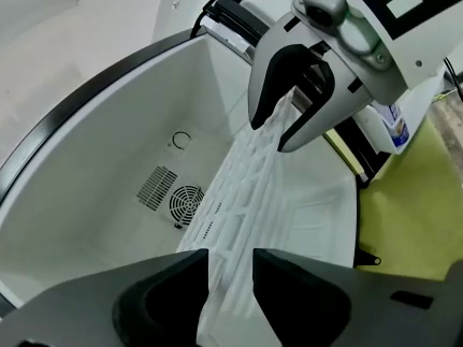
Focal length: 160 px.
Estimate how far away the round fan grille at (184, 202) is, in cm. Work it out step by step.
Physical size ~ 7.9 cm
Opposite edges: (175, 219), (193, 186)
Apparent size = sqrt((193 - 175)**2 + (219 - 186)**2) = 38 px
Depth = focal length * physical size / apparent size = 160 * 7.9 / 38 = 33.3 cm
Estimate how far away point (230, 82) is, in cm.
26.8
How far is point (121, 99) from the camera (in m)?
0.140
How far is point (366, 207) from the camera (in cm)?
30.2
